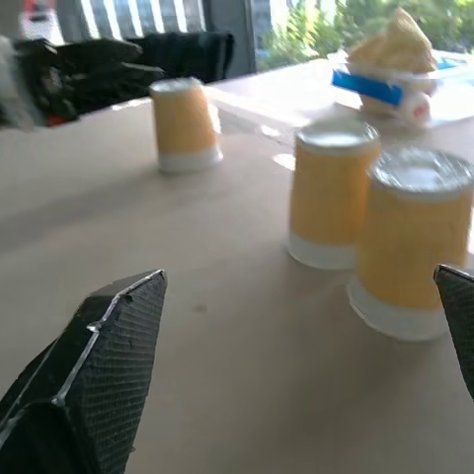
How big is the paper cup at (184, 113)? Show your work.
Real size ≈ 9.3 cm
Edge pixels: (180, 79), (191, 170)
Size in pixels = √((191 - 180)² + (170 - 79)²) = 92 px
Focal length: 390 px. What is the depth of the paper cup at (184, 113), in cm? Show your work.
Distance = focal length × real size / size in pixels = 390 × 9.3 / 92 = 39.4 cm
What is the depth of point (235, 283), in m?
0.254
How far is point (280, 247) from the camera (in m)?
0.286
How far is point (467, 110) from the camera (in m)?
0.489
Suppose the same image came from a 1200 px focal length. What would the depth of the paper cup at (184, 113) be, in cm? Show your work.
Distance = focal length × real size / size in pixels = 1200 × 9.3 / 92 = 121.3 cm
